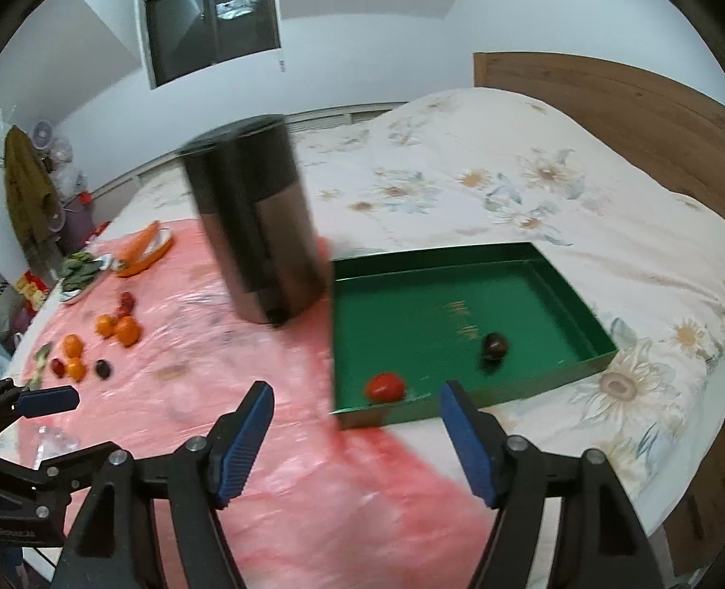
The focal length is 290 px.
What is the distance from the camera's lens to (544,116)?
2.041ft

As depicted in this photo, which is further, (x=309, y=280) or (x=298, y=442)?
(x=309, y=280)

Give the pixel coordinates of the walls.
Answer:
(365, 41)

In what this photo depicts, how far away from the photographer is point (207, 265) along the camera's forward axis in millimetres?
455

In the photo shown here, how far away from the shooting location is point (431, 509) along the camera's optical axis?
148 mm

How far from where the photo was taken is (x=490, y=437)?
2.94 inches

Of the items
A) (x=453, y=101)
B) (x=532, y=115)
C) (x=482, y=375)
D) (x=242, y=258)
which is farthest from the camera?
(x=453, y=101)

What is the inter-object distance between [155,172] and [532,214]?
2286mm

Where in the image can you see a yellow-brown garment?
(25, 179)

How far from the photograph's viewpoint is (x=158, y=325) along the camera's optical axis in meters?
0.35

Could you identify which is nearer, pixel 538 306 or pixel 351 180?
pixel 538 306

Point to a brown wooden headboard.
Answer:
(616, 108)

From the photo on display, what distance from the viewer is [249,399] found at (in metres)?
0.10

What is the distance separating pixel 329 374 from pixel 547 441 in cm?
21.5

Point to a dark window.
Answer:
(213, 32)

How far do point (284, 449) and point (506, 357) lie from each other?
0.758 feet

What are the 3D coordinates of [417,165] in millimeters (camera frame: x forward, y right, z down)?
(711, 146, -341)

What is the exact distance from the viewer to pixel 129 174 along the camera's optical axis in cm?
152.2

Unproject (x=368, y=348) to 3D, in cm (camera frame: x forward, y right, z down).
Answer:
(30.0, 0.6, 5.6)

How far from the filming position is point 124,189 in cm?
157.2

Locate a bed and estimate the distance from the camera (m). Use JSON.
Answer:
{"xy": [530, 189], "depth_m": 0.539}

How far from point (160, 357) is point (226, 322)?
10.4 cm
